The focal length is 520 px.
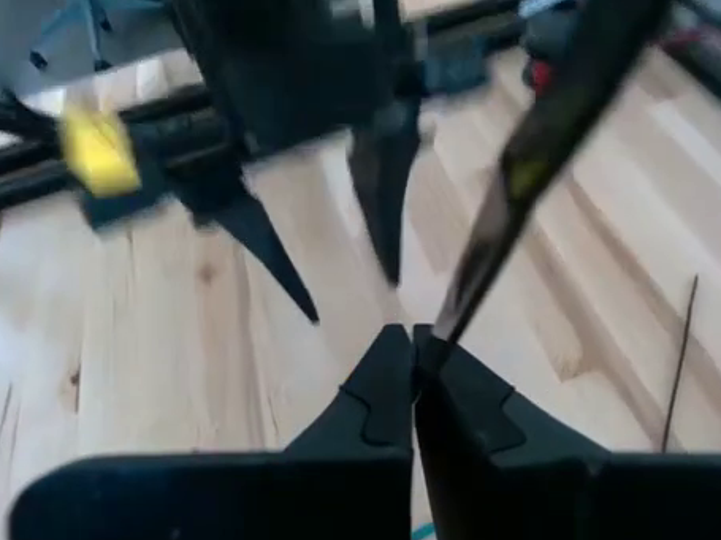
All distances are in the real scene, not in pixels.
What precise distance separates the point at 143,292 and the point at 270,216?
11.6cm

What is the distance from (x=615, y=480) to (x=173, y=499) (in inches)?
1.26

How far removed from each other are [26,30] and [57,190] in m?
2.625

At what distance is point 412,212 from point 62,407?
0.944ft

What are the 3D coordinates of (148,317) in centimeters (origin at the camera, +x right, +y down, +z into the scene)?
(-16.0, 3.6, 38.9)

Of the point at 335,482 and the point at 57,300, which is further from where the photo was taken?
the point at 57,300

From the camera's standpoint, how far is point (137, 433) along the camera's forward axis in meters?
0.337

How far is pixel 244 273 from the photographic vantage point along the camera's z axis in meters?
0.396

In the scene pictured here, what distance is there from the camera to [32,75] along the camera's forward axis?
7.337 ft

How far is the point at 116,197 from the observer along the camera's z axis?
7.46 inches

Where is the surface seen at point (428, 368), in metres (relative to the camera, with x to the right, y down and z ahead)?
(0.012, 0.017, 0.087)

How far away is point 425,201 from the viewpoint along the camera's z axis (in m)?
0.405

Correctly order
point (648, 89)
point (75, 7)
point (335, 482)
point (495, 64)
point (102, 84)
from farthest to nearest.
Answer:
point (75, 7)
point (102, 84)
point (495, 64)
point (648, 89)
point (335, 482)

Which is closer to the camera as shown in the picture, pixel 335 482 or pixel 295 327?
pixel 335 482

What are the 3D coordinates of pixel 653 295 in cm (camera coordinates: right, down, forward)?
(19.0, 1.6, 32.7)

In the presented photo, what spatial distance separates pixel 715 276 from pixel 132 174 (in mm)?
346

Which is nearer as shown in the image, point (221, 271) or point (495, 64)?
point (221, 271)

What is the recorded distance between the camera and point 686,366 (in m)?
0.299

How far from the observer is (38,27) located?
247.3 cm

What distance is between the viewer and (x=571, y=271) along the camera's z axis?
347mm

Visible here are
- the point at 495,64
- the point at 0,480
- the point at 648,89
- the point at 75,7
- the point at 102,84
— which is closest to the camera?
the point at 0,480

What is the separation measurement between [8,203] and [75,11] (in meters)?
2.309

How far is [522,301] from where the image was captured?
0.341 metres
